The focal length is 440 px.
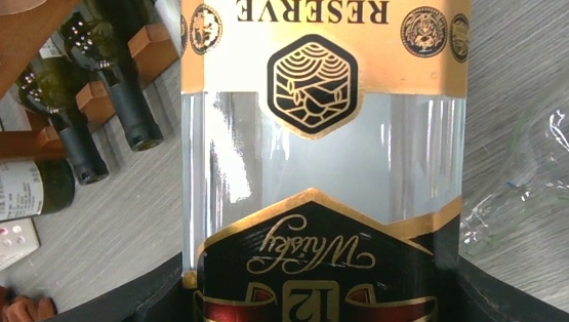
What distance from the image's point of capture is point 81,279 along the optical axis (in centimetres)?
55.8

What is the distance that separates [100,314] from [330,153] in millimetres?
53

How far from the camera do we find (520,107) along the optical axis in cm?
24.6

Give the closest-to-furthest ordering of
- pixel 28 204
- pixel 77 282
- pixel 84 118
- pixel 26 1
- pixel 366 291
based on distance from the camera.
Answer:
pixel 366 291
pixel 26 1
pixel 84 118
pixel 28 204
pixel 77 282

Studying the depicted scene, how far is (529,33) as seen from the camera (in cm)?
24.1

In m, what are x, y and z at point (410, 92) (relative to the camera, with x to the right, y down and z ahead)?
(0.026, -0.014, 0.090)

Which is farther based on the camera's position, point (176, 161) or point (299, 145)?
point (176, 161)

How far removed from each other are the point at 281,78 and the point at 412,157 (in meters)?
0.031

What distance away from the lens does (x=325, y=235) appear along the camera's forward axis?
0.089 meters

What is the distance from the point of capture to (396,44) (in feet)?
0.295

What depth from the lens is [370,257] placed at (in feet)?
0.291

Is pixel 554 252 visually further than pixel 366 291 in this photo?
Yes

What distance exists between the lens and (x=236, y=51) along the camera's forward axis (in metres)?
0.093

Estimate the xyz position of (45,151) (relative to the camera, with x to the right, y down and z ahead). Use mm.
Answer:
(-254, -9, 501)

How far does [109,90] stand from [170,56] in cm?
6.0

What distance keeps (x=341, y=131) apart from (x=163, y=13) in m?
0.298

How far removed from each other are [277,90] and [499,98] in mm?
208

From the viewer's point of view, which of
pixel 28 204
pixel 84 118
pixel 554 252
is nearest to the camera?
pixel 554 252

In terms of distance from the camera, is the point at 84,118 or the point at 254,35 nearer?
the point at 254,35

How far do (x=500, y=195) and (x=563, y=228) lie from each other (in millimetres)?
54

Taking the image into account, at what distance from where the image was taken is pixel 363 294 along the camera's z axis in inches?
3.47

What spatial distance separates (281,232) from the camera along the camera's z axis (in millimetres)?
90

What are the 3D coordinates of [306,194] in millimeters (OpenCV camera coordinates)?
(5, 7, 90)
